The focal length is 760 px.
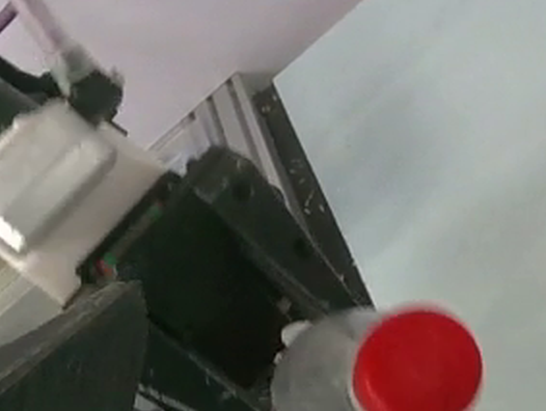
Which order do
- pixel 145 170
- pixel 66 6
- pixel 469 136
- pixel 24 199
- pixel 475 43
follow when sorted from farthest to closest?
pixel 66 6
pixel 475 43
pixel 469 136
pixel 145 170
pixel 24 199

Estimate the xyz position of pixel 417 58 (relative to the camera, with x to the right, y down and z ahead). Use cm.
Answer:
(13.3, -13.4, 68.2)

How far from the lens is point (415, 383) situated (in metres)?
0.179

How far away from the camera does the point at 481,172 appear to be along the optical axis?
0.564m

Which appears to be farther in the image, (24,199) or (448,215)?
(448,215)

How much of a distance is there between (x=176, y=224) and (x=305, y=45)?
0.634 metres

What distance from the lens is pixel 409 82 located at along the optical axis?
26.43 inches

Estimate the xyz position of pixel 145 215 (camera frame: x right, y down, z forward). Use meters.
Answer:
(-0.044, 0.003, 0.274)

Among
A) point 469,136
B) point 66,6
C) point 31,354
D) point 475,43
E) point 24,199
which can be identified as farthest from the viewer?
point 66,6

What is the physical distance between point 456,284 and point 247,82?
0.429 metres

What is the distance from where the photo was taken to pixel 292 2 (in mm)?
836

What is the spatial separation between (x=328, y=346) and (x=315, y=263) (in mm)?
42

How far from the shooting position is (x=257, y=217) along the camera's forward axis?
0.274m

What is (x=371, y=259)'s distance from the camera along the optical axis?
23.40 inches

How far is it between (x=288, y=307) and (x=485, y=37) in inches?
16.17

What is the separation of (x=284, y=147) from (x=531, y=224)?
1.020 ft

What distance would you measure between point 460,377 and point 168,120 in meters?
0.756

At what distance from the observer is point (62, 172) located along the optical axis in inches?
8.99

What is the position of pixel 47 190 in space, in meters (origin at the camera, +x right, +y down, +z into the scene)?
(-0.065, -0.004, 0.227)

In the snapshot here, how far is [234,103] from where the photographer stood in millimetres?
849

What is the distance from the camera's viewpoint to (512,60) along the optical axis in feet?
1.972

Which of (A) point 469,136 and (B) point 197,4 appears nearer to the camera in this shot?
(A) point 469,136

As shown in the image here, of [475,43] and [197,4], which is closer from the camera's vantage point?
[475,43]
